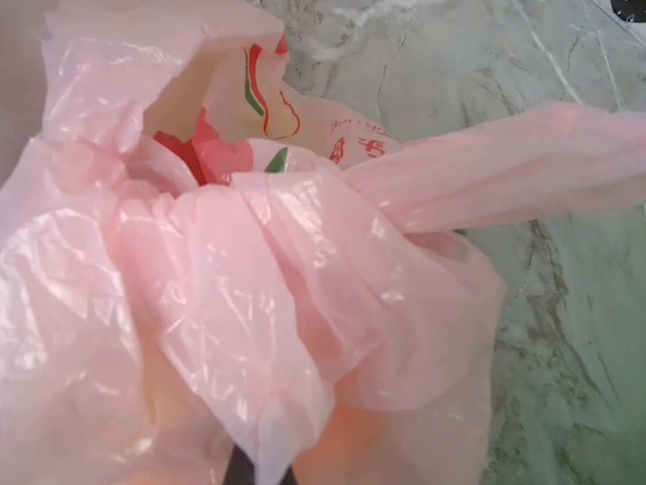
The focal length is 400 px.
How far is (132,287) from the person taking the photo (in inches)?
3.17

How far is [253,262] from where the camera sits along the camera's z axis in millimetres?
83

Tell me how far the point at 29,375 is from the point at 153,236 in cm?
3.5

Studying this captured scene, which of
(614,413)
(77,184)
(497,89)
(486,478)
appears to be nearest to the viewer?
(77,184)

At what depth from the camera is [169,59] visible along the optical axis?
10.1 centimetres

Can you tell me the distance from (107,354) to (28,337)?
0.63 inches

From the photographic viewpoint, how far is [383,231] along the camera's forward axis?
9.4 cm

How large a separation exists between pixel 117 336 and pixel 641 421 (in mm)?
305

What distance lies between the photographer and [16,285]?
0.236 feet

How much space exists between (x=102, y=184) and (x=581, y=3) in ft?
1.404

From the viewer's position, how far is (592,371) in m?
0.270

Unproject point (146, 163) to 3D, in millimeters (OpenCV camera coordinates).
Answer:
(-48, -20, 100)

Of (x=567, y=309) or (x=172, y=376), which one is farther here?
(x=567, y=309)

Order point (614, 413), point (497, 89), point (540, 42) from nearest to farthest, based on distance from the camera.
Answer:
point (614, 413) → point (497, 89) → point (540, 42)

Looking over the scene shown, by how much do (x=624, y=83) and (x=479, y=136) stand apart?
0.331 metres

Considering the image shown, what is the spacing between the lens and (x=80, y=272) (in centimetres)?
7.5

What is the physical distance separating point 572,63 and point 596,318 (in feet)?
0.623

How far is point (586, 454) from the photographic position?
0.830 feet

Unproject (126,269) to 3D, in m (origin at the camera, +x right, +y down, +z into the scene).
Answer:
(-0.043, 0.005, 0.080)

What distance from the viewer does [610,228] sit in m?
0.306

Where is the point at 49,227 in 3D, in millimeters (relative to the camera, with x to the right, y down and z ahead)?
(-57, -3, 74)

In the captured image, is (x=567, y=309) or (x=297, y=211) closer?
(x=297, y=211)
